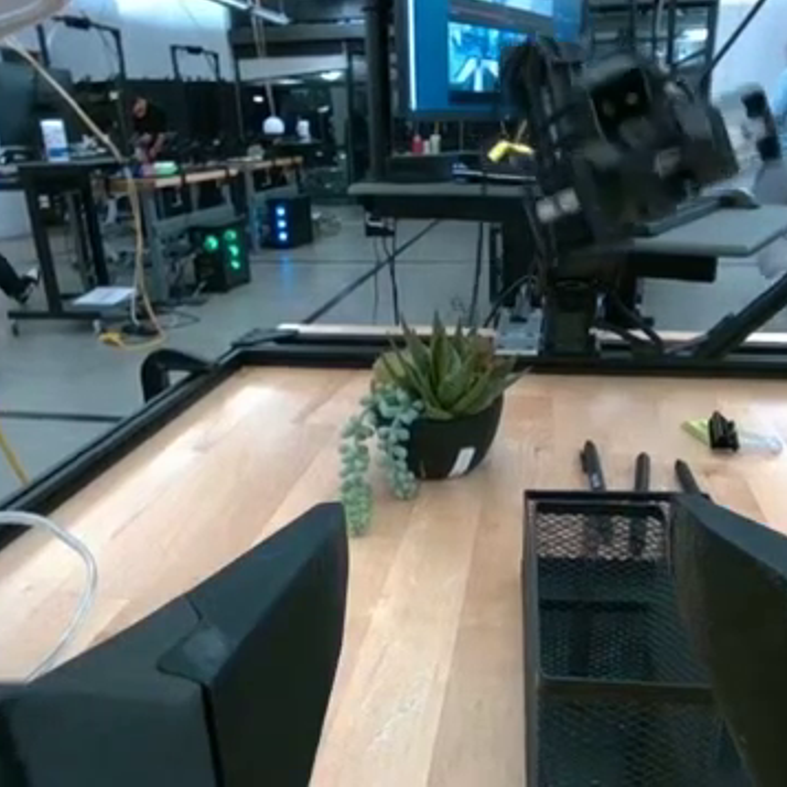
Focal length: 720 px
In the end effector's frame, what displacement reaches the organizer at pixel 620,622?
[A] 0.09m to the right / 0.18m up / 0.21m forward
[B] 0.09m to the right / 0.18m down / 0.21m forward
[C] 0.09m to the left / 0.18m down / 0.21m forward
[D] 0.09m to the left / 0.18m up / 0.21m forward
[B] 0.09m to the right / 0.18m down / 0.21m forward
